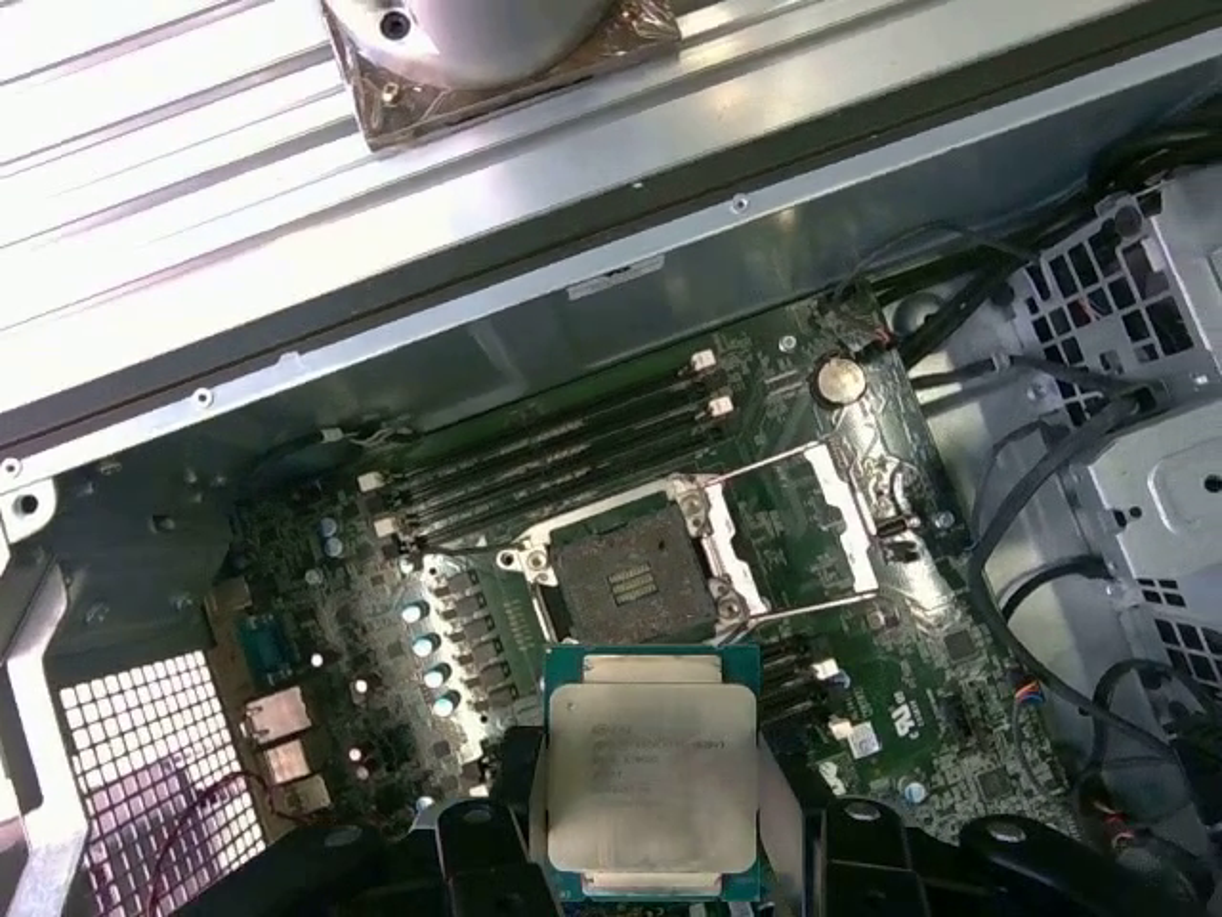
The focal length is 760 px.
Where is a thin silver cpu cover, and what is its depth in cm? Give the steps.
Position in the image: (652, 763)
Endpoints: (653, 684), (653, 874)
Apparent span = 874 - 684 = 190 px
Physical span: about 3.8 cm
Distance from the camera = focal length * physical span / apparent span = 760 * 3.8 / 190 = 15.2 cm
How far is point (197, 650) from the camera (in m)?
0.286
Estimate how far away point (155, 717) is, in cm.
25.0
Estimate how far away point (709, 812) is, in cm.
15.4
